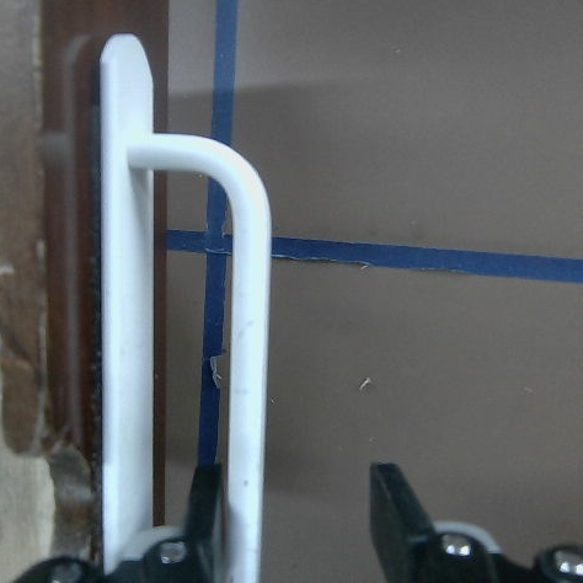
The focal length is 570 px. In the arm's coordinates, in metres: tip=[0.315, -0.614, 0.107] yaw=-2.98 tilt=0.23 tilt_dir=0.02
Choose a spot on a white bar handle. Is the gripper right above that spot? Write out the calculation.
White bar handle: at (132, 151)
Where the gripper would land: (296, 495)
Gap right in the picture ≈ -0.024 m
Gap up in the picture ≈ 0.089 m
Picture right, in the arm's axes = (cos(yaw), sin(yaw)) = (cos(-2.98), sin(-2.98)) = (-0.987, -0.161)
Picture up, in the arm's axes = (-sin(yaw), cos(yaw)) = (0.161, -0.987)
Move = gap right × picture right + gap up × picture up = -0.024 × (-0.987, -0.161) + 0.089 × (0.161, -0.987) = (0.038, -0.084) m
New position = tip + move = (0.315, -0.614) + (0.038, -0.084) = (0.353, -0.698) m
Length of the move = √(0.038² + (-0.084)²) = 0.092 m
Lined up (within 0.02 m)? 0.092 ≥ 0.02, so no
